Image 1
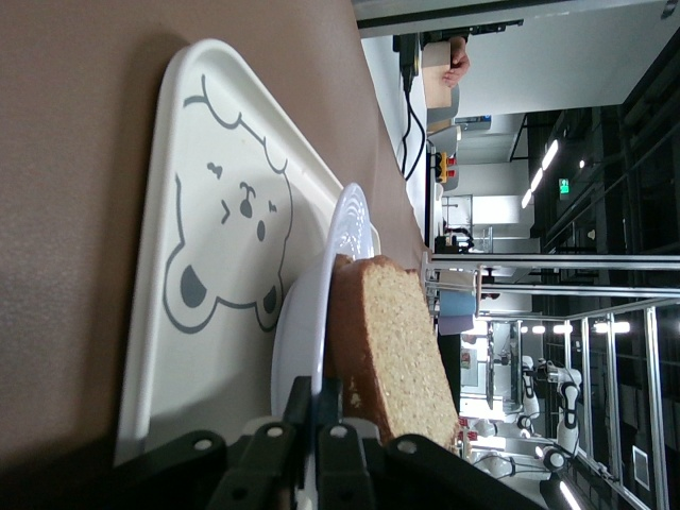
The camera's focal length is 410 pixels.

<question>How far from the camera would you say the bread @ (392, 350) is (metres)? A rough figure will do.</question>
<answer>Around 0.18 metres</answer>
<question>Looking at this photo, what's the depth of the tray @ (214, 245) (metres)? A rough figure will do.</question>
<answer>Around 0.17 metres</answer>
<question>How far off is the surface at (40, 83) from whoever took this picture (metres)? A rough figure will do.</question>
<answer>Around 0.10 metres</answer>
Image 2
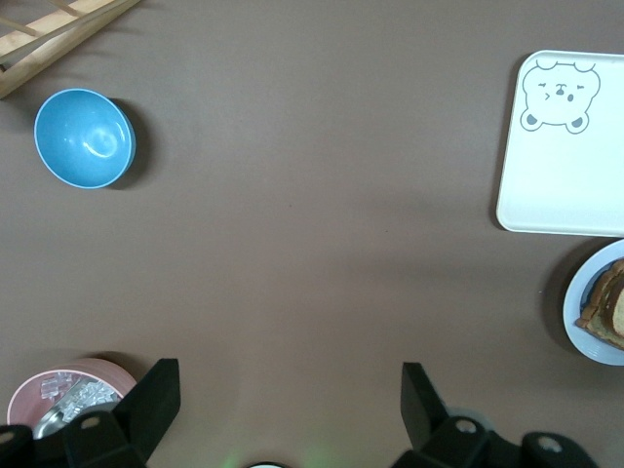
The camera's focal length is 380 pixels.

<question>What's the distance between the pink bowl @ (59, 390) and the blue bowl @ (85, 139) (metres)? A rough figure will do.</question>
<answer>Around 0.41 metres</answer>
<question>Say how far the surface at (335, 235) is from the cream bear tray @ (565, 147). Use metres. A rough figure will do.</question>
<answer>Around 0.38 metres</answer>
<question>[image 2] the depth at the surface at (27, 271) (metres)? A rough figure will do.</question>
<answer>Around 0.61 metres</answer>
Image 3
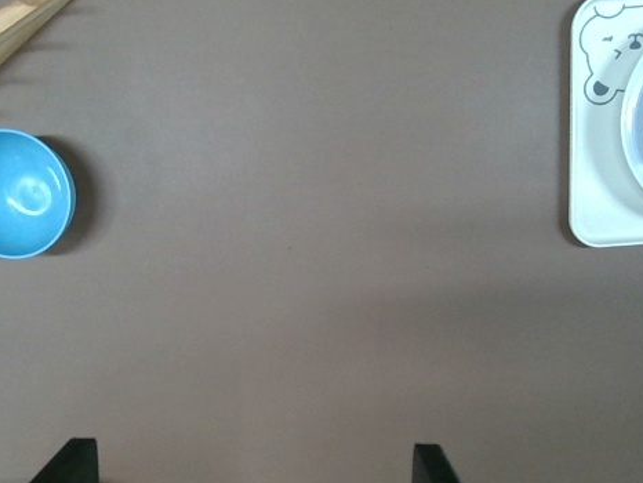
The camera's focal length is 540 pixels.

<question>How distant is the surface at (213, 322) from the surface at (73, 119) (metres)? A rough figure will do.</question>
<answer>Around 0.28 metres</answer>
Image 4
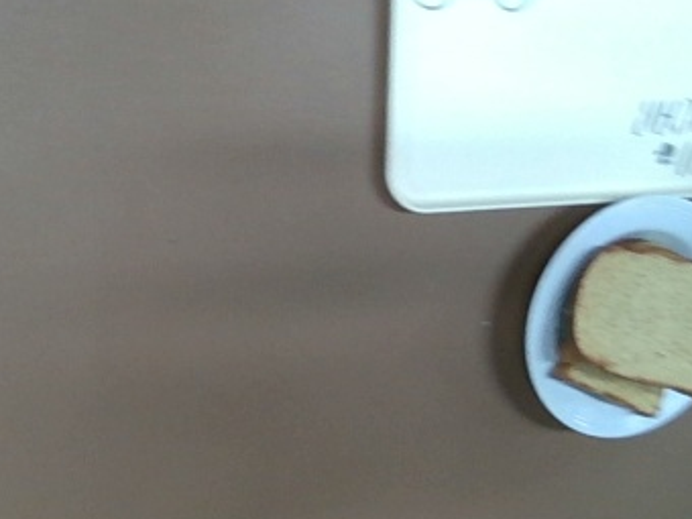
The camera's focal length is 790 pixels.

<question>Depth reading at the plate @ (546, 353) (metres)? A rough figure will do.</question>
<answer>Around 0.69 metres</answer>
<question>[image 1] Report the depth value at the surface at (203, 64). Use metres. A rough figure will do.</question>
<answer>Around 0.16 metres</answer>
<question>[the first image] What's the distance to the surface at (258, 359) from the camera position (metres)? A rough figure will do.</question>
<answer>Around 0.21 metres</answer>
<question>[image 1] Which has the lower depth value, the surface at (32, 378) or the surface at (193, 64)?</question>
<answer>The surface at (32, 378)</answer>
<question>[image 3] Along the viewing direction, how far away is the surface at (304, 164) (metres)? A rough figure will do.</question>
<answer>Around 0.60 metres</answer>
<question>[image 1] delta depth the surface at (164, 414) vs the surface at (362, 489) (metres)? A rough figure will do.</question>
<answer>Around 0.05 metres</answer>
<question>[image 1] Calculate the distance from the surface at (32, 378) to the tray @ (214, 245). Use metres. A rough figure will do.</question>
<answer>Around 0.09 metres</answer>
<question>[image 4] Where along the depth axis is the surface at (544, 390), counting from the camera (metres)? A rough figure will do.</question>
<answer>Around 0.69 metres</answer>
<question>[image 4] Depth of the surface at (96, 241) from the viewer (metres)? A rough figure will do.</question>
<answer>Around 0.56 metres</answer>
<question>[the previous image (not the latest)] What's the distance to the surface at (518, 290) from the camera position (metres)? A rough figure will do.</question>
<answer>Around 0.62 metres</answer>
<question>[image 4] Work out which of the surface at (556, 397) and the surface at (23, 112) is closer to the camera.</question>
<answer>The surface at (23, 112)</answer>
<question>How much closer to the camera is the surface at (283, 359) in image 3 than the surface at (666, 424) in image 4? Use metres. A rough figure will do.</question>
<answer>0.17 metres</answer>
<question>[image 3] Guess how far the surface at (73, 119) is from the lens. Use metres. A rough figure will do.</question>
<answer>Around 0.58 metres</answer>
